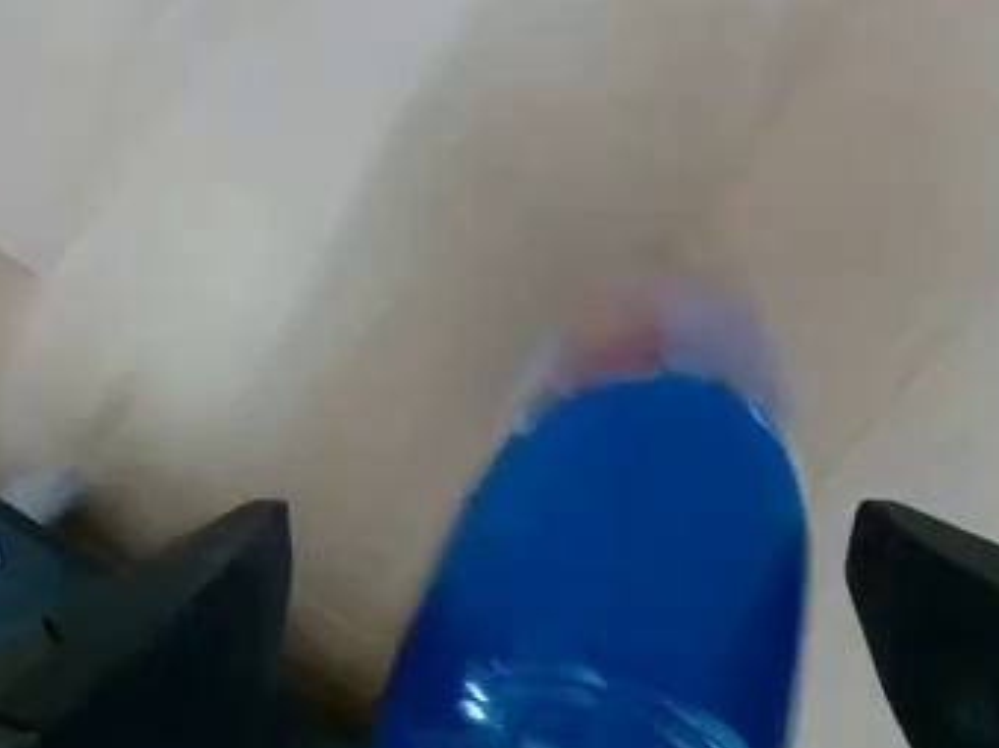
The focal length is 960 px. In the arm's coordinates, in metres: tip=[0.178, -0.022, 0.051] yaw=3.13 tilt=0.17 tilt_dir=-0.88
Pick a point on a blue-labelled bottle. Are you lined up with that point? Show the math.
Blue-labelled bottle: pixel (579, 720)
Going straight down, the gripper lands at: (564, 528)
Offset right in the picture ~ 0.002 m
Offset up in the picture ~ -0.019 m
Picture right, in the arm's axes = (cos(yaw), sin(yaw)) = (cos(3.13), sin(3.13)) = (-1.000, 0.012)
Picture up, in the arm's axes = (-sin(yaw), cos(yaw)) = (-0.012, -1.000)
Move = offset right * picture right + offset up * picture up = 0.002 * (-1.000, 0.012) + (-0.019) * (-0.012, -1.000) = (-0.002, 0.019) m
New position = tip + move = (0.178, -0.022) + (-0.002, 0.019) = (0.176, -0.003) m
Distance to move = sqrt((-0.002)**2 + 0.019**2) = 0.019 m
Lined up (within 0.02 m)? 0.019 < 0.02, so yes
